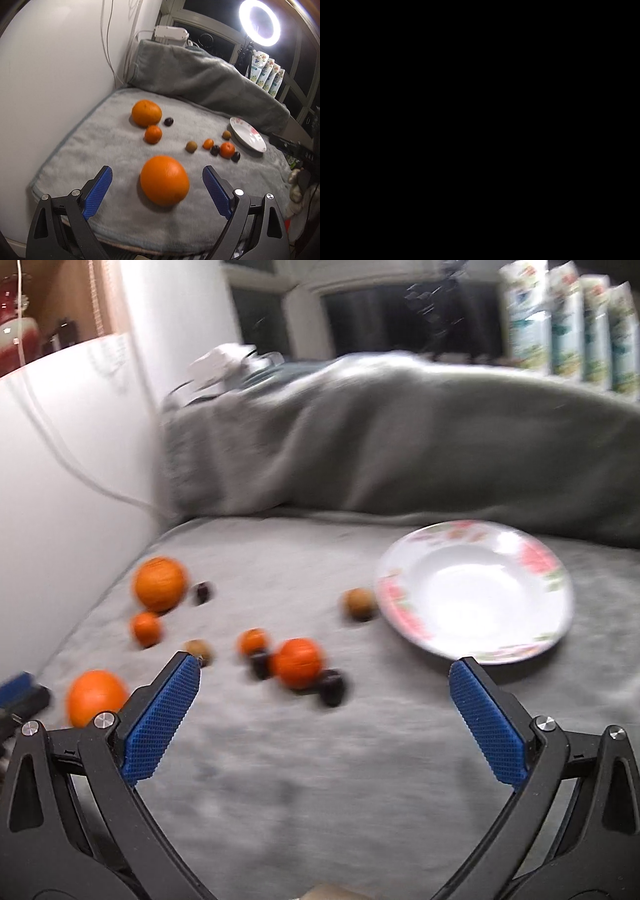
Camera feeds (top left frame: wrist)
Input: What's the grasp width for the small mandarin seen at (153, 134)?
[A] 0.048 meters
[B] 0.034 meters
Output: [B]
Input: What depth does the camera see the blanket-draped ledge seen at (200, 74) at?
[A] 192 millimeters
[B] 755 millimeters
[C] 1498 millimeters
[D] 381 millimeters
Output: [D]
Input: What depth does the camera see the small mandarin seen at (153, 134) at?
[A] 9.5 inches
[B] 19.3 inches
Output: [A]
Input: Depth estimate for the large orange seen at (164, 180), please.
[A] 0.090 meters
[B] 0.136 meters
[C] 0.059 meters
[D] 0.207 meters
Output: [B]
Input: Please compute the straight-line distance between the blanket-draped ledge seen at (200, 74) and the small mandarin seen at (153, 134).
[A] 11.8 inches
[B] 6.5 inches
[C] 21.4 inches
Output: [A]
